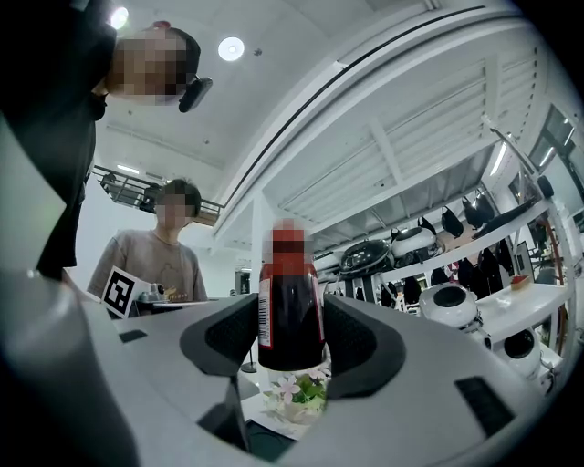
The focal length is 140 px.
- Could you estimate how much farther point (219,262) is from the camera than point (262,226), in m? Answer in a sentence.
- The camera's distance to point (219,262) is greater than its distance to point (262,226) by 2.8 m.
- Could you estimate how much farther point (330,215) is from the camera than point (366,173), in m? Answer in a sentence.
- The camera's distance to point (330,215) is greater than its distance to point (366,173) by 1.1 m.
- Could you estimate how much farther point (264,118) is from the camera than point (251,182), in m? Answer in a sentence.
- The camera's distance to point (264,118) is greater than its distance to point (251,182) by 1.0 m.
